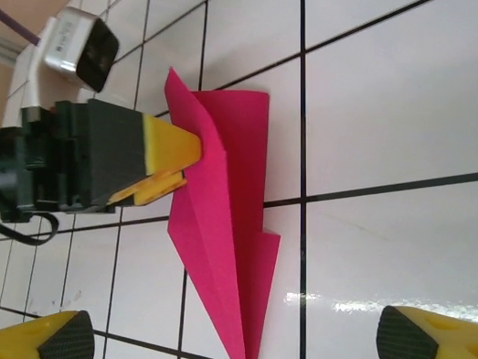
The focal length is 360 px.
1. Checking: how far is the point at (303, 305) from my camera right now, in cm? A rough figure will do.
20cm or so.
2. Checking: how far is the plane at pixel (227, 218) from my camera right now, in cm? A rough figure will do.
21cm or so.
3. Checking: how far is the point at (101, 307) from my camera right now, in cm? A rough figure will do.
33cm or so.
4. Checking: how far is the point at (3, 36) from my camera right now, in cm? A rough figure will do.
76cm or so.
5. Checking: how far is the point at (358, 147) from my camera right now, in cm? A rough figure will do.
20cm or so.
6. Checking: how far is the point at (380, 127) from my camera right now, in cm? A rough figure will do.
20cm or so.
